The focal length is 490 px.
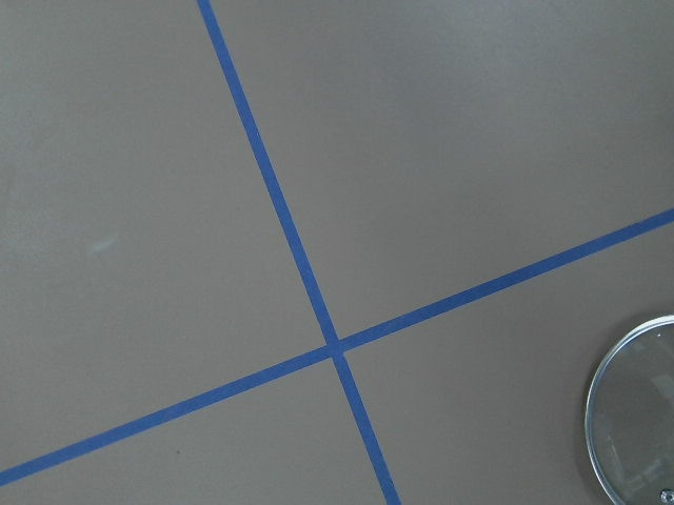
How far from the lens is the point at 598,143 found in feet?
1.33

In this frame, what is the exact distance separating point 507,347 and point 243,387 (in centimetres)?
20.9

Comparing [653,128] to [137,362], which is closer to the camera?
[137,362]

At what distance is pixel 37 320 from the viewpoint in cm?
38.3

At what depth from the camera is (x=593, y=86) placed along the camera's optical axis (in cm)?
41.2

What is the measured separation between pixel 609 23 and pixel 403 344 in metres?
0.33

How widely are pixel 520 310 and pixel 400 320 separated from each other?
0.315 feet

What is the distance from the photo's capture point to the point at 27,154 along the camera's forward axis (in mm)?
398

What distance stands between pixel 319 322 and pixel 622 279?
0.809 feet

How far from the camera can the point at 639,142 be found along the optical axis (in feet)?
1.33

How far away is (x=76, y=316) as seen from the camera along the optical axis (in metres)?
0.38

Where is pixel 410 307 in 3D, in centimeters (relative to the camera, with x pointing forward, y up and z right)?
(38.8, -4.2, 5.8)

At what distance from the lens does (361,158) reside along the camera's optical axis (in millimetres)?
402

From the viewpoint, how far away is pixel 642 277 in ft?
1.29

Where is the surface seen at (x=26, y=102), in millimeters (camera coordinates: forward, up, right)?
(403, 126, -257)

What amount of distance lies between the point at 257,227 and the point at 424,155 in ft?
0.49

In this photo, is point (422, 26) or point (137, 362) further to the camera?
point (422, 26)

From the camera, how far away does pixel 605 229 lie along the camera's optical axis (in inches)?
15.65

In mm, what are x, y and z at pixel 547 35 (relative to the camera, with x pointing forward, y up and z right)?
(416, 188, 179)

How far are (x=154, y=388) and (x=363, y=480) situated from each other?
0.576ft
